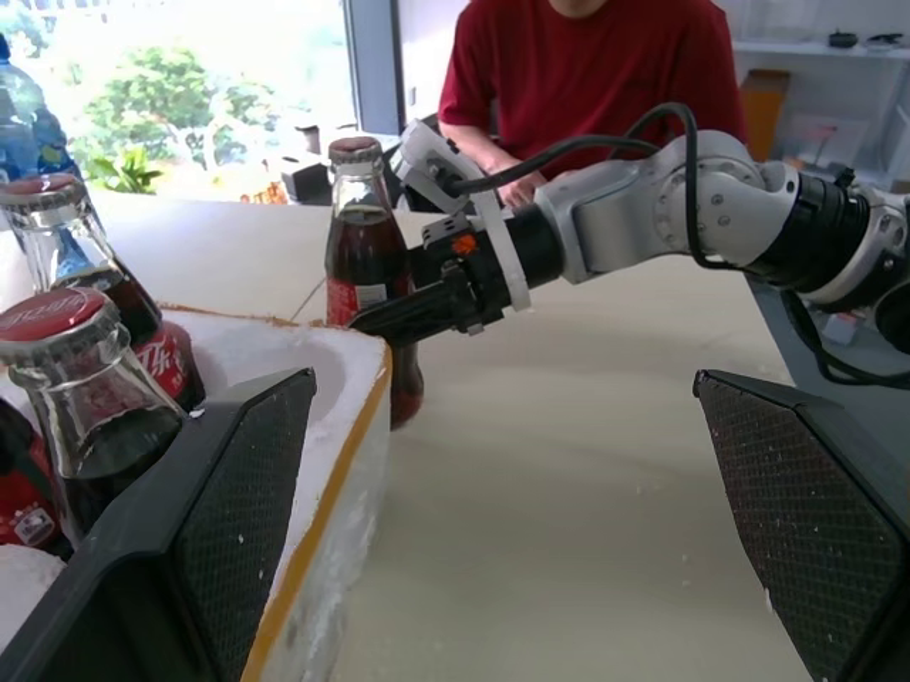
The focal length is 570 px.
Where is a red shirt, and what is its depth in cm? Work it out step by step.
Location: (563, 77)
Edges: (447, 79), (735, 79)
Apparent span = 735 - 447 = 288 px
Real span ≈ 44.7 cm
Depth = focal length * real span / apparent span = 570 * 44.7 / 288 = 88.5 cm
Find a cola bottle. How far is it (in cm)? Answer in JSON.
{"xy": [367, 266], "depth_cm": 29.8}
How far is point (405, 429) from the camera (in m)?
0.360
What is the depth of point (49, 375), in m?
0.140
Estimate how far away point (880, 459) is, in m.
0.066
